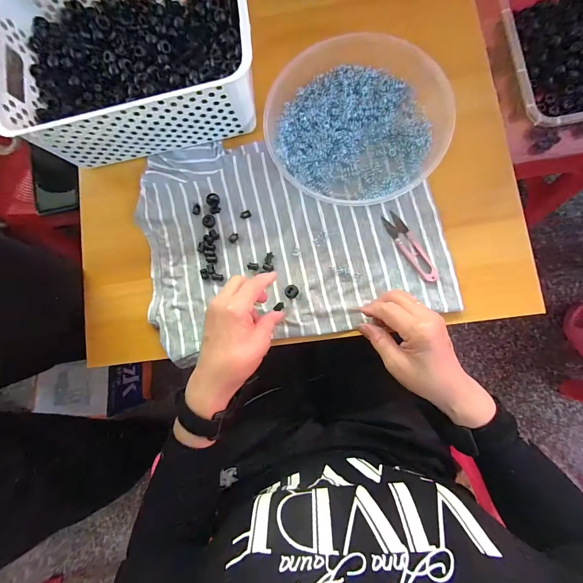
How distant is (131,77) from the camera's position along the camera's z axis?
0.420 m

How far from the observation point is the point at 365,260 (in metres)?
0.411

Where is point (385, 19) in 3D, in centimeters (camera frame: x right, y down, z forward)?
(13.6, -39.1, 45.9)

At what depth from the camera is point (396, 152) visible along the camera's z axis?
41.4 centimetres

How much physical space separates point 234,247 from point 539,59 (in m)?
0.536

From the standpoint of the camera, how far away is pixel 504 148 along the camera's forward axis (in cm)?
40.8

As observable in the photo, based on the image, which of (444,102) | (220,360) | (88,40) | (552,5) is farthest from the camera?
(552,5)

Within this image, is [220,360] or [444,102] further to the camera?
[444,102]

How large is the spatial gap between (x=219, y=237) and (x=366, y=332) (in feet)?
0.756

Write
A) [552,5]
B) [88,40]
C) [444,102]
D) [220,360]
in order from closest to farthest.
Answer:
[220,360] < [444,102] < [88,40] < [552,5]

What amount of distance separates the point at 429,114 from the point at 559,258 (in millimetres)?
758

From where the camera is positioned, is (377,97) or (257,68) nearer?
(377,97)

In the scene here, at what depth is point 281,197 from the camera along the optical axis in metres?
0.433

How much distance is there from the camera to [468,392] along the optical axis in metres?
0.319

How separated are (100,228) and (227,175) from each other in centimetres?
20.0

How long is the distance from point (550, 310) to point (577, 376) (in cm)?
18.3

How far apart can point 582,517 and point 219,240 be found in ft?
1.614

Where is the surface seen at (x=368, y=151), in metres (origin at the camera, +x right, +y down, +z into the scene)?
(0.101, -0.184, 0.420)

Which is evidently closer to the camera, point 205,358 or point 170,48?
point 205,358

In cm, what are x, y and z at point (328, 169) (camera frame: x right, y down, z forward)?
(4.9, -16.0, 41.8)

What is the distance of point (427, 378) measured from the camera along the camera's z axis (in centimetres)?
31.2

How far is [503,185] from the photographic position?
41.8 cm

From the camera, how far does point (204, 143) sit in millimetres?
446
